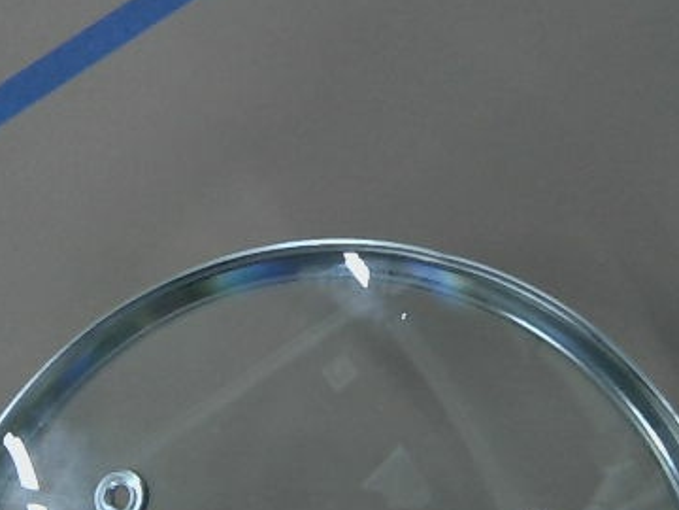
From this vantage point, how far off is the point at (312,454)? roughly 23.5 centimeters
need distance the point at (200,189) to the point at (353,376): roughly 6.7 centimeters
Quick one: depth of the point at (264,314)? roughly 23.6 centimeters
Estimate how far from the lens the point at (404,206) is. roughly 24.7 centimeters
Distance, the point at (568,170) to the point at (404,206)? roughly 4.7 centimeters
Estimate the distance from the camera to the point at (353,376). roughly 23.5 centimeters
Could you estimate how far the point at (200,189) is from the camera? roughly 24.4 centimeters
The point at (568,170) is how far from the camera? roughly 25.0 centimeters
